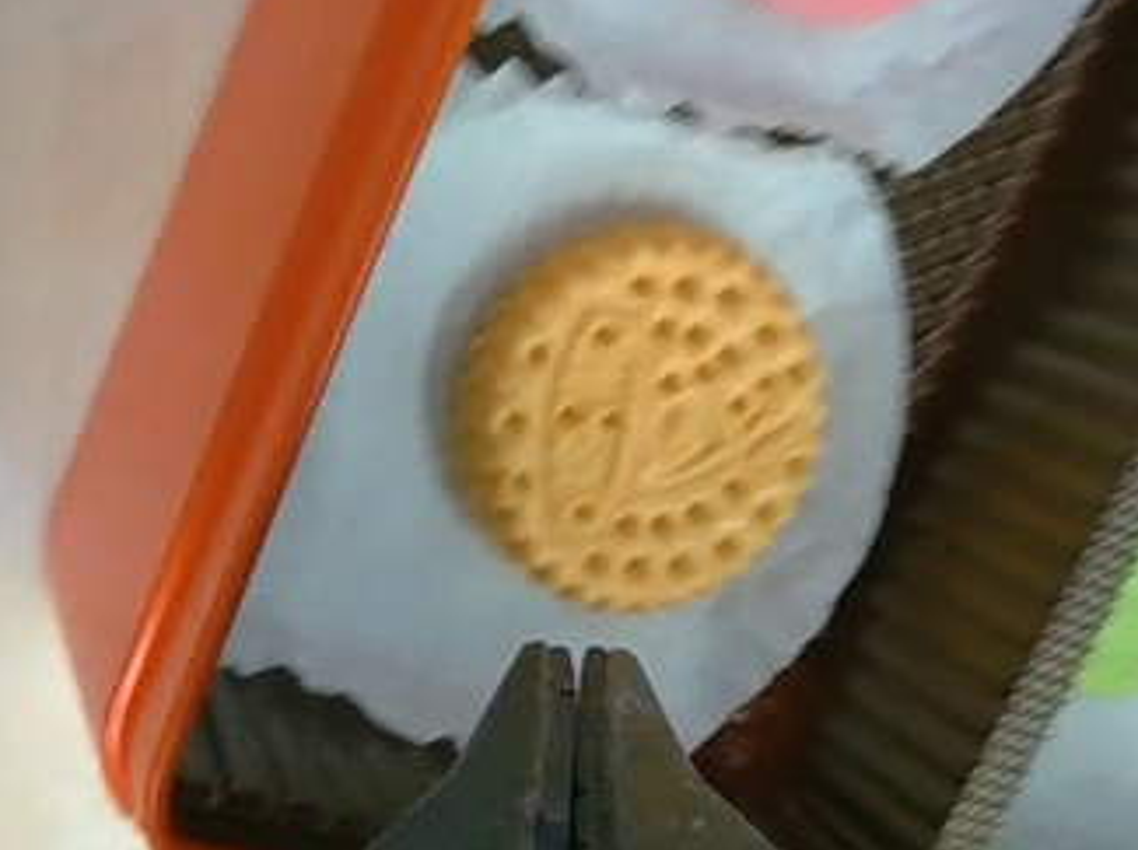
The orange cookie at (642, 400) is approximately 47 mm in width.
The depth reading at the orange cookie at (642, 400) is 183 mm.
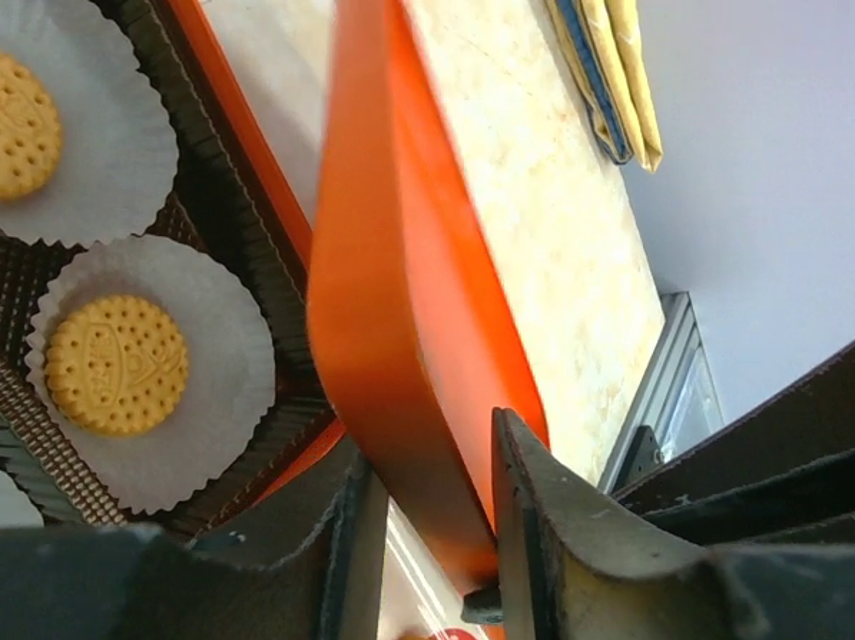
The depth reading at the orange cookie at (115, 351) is 208 mm.
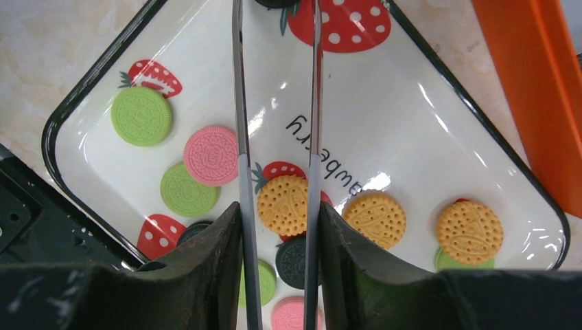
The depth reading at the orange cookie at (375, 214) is 228 mm.
